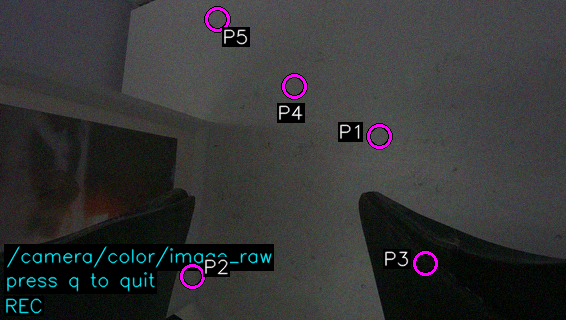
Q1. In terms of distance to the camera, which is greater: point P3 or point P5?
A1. point P5

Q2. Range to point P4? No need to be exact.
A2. roughly 47 cm

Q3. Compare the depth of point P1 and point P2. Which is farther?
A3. point P2

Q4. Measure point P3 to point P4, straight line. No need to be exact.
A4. roughly 41 cm

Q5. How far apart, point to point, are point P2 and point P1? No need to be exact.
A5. roughly 42 cm

